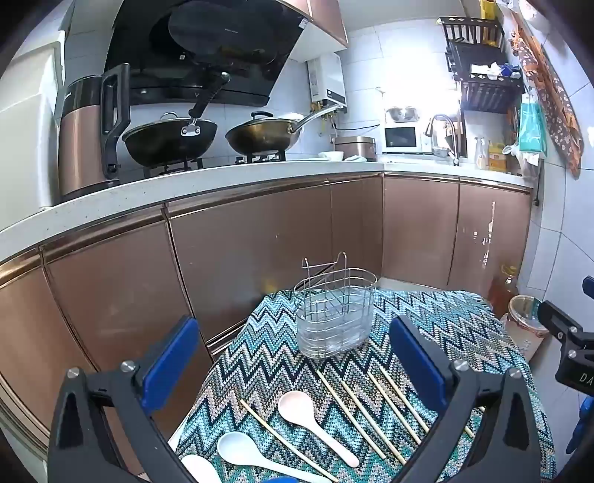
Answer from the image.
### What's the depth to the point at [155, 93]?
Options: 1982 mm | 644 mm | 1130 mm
644 mm

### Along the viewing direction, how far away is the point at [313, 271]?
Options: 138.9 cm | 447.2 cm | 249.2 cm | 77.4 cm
77.4 cm

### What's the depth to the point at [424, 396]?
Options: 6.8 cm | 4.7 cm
6.8 cm

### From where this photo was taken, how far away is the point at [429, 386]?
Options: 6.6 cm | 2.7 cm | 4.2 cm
6.6 cm

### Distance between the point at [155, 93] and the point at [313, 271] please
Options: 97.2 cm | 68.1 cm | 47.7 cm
97.2 cm

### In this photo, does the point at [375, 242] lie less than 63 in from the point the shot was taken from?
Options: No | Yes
Yes

